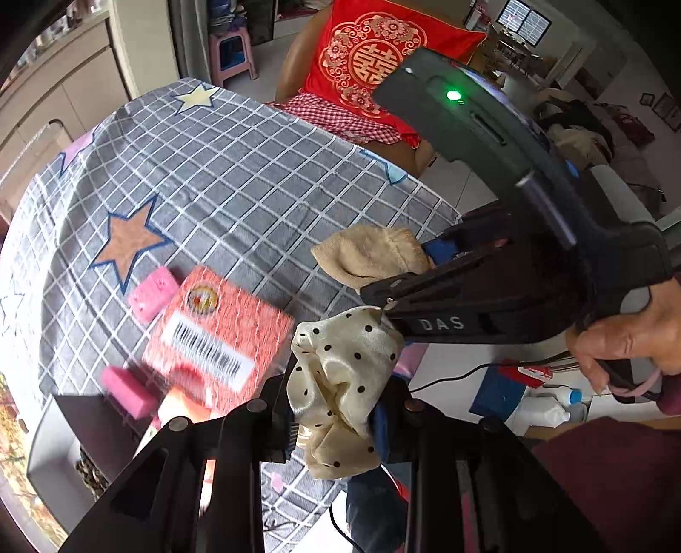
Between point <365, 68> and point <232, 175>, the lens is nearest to point <232, 175>.
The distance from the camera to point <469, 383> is 35.5 in.
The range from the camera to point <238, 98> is 15.4 in.
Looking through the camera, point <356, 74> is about 19.5 in away.
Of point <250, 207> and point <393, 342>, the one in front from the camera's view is point <393, 342>.
